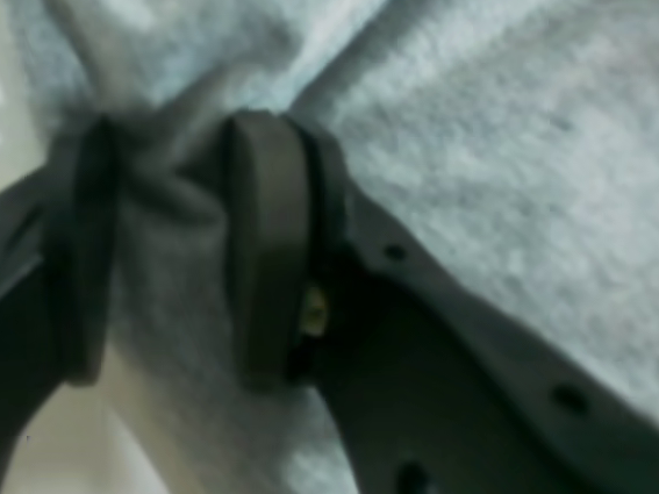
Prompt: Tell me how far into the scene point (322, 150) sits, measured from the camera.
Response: I'd say 8.8cm.

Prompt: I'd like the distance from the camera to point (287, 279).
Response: The camera is 8.7cm from point (287, 279).

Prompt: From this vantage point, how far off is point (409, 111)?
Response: Its depth is about 11.8cm.

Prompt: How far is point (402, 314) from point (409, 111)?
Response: Somewhere around 5.1cm.

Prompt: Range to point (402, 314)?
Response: 7.9cm.

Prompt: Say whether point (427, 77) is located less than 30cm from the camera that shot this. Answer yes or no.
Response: yes

